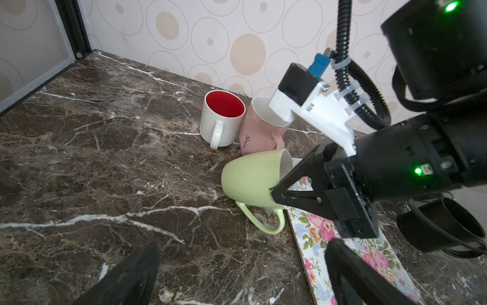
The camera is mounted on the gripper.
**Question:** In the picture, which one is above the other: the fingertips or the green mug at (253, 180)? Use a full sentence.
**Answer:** The green mug at (253, 180) appears above the fingertips in the picture.

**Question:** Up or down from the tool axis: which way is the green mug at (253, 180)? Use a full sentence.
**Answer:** For pointing at the green mug at (253, 180), the required vertical shift in the tool frame is down.

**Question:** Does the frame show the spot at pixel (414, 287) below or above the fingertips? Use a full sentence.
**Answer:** The spot at pixel (414, 287) appears below the fingertips in the frame.

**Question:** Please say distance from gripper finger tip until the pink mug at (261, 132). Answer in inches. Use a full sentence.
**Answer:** Distance from the claw tips to the pink mug at (261, 132) is estimated at 8.5 in.

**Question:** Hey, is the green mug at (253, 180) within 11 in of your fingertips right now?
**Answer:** yes

